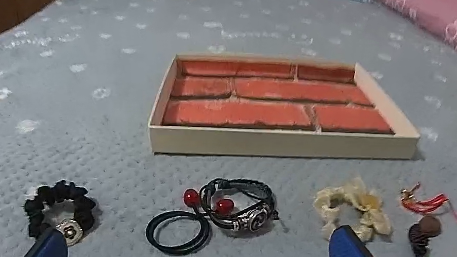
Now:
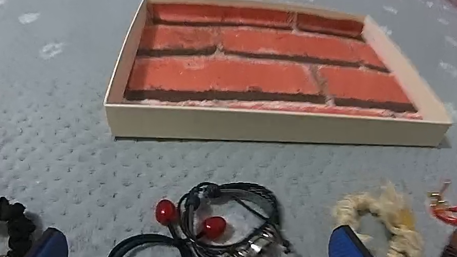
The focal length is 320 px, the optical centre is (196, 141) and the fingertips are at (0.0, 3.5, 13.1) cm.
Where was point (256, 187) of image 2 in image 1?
[257, 183]
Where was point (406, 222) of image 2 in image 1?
[372, 204]
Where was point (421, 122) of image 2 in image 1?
[390, 137]
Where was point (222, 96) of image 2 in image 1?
[234, 126]
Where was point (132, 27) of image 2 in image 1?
[165, 78]
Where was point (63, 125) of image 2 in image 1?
[114, 143]
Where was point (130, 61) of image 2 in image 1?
[165, 102]
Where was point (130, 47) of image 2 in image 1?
[165, 92]
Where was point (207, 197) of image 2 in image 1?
[220, 188]
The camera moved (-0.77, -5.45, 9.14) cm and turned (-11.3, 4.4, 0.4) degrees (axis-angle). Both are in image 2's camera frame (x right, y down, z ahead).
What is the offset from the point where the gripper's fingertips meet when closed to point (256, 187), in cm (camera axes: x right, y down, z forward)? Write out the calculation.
Same point in image 1: (257, 183)
Lens distortion: small
Without the rotation = (257, 183) rotated by (11.3, -4.4, -0.4) degrees = (232, 119)
Parallax in y = 119 - 187 = -68 px
Pixels from centre = 119 - 141 = -22 px
Depth = (focal length * move down - pixels from centre * move ahead) / parallax = (320 * (-5.45) - (-22) * 9.14) / (-68) = (-1744 - (-201.08)) / (-68) = -1542.92 / (-68) = 22.7 cm
Right of the camera ~ 4.4 cm
Down from the camera ~ 3.3 cm
Offset = (right, down, depth) - fingertips = (4.4, 3.3, 22.7) - (0.0, 3.5, 13.1) = (4.4, -0.2, 9.6) cm
Between the fingers? no
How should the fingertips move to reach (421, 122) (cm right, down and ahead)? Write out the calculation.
Same point in image 1: (390, 137)
Lens distortion: too large to triangulate
Depth ~ 24.2 cm
Right of the camera ~ 20.9 cm
Down from the camera ~ -1.8 cm
Offset = (right, down, depth) - fingertips = (20.9, -1.8, 24.2) - (0.0, 3.5, 13.1) = (20.9, -5.3, 11.1) cm
Between the fingers? no
